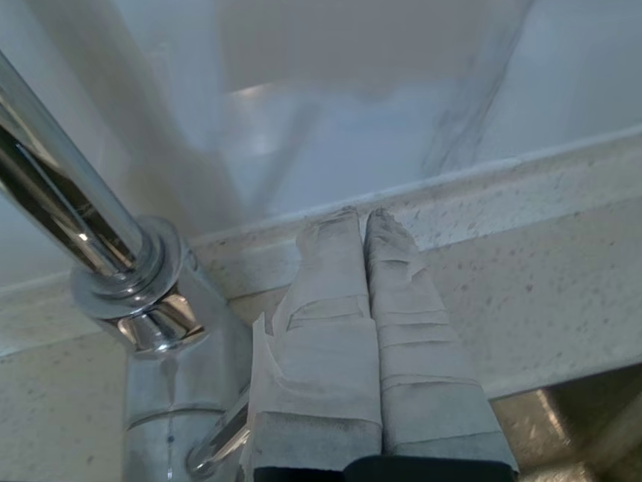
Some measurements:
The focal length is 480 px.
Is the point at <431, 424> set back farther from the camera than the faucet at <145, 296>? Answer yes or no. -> No
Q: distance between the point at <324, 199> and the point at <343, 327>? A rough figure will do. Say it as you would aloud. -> Fourteen centimetres
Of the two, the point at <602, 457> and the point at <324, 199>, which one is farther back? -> The point at <602, 457>
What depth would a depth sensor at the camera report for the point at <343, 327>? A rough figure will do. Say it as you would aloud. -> Nine centimetres
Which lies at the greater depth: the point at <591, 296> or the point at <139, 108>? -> The point at <591, 296>
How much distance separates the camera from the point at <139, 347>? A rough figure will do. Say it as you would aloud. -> Seventeen centimetres
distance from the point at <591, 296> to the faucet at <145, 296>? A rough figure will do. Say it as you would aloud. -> Twenty-one centimetres
